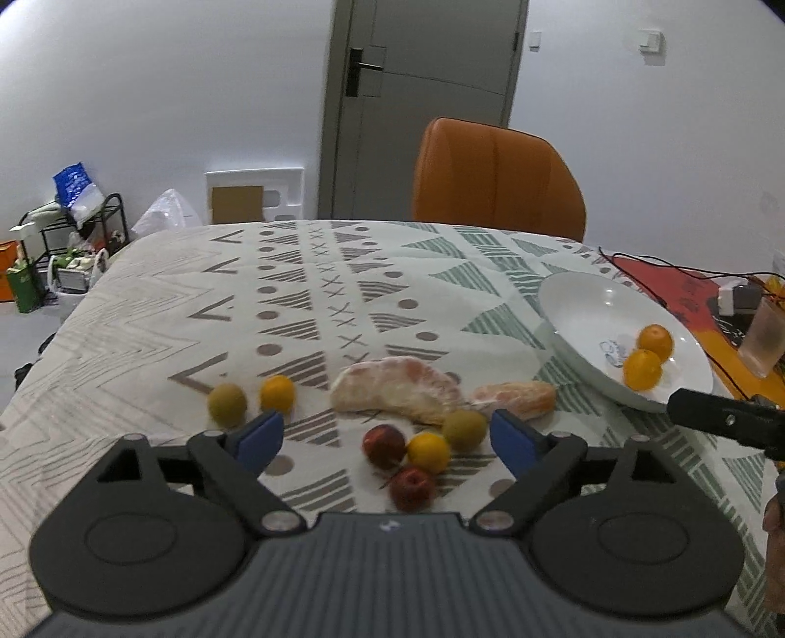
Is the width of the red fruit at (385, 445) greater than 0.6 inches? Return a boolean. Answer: true
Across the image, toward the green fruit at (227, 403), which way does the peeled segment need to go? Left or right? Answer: left
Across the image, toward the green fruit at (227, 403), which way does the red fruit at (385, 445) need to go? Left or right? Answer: left
